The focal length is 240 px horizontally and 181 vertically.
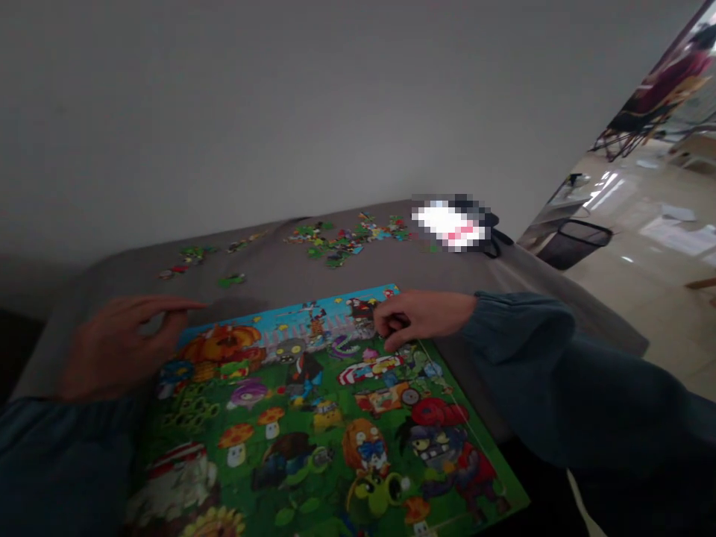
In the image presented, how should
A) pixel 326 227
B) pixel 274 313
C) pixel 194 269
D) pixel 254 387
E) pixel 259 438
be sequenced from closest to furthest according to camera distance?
pixel 259 438
pixel 254 387
pixel 274 313
pixel 194 269
pixel 326 227

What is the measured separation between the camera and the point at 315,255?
423mm

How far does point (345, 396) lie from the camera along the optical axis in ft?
0.819

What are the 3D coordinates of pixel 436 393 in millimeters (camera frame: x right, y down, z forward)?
(82, 175, 242)

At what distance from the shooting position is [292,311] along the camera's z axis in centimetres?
34.2

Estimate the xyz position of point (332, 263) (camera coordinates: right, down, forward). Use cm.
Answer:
(-4.1, -1.1, 40.5)

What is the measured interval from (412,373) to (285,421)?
0.448 ft

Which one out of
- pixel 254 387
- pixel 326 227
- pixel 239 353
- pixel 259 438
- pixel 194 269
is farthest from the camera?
pixel 326 227

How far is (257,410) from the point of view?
24.8 cm

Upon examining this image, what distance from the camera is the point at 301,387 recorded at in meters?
0.261

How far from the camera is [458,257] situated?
39.8 cm

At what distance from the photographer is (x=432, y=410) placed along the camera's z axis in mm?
230

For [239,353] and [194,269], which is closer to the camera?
[239,353]

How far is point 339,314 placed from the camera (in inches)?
13.03

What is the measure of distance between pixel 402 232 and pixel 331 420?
382 mm

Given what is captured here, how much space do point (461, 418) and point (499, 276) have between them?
0.853 ft

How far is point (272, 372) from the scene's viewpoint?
27.8 centimetres

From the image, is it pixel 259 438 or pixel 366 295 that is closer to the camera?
pixel 259 438

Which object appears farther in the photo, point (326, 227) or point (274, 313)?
point (326, 227)

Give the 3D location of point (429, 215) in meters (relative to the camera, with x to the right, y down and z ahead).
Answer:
(0.141, -0.140, 0.458)

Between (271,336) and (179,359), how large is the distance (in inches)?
3.92

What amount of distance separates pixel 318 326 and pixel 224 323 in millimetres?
124

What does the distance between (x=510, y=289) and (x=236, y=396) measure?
39.0 centimetres
